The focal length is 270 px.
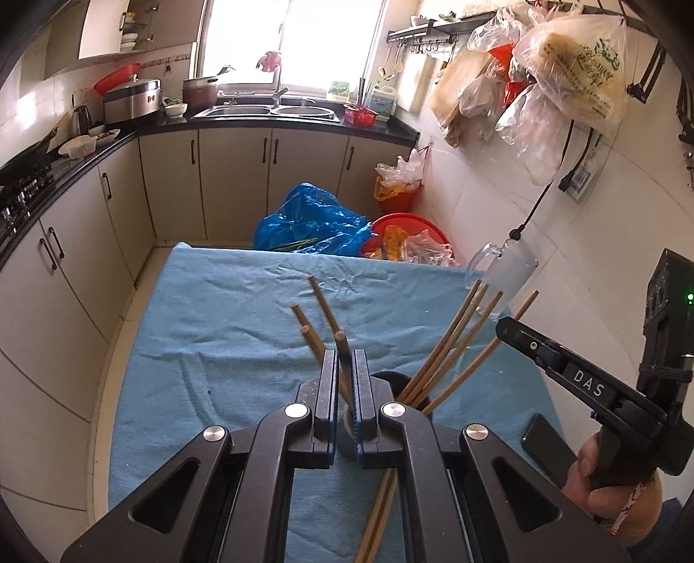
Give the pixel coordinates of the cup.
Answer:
(393,380)

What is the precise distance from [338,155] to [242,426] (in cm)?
124.0

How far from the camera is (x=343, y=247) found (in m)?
0.656

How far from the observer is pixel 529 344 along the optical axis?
0.147 m

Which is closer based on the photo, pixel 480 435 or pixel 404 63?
pixel 480 435

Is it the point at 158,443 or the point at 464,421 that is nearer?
the point at 158,443

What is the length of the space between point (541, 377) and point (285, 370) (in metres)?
0.480

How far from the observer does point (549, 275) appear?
20.48 inches

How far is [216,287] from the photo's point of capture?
1.296ft

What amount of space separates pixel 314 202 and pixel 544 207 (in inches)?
26.26

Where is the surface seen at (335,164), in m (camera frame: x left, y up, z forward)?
(0.046, 0.620, 1.228)

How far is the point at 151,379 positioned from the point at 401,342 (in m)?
0.365

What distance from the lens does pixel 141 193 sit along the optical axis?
1053 mm

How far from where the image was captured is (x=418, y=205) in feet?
3.883

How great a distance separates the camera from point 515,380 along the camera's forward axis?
0.388 meters

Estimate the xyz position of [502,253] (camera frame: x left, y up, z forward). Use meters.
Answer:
(-0.285, 0.065, 0.420)

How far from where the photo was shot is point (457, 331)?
226 millimetres

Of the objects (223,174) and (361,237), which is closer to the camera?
(361,237)
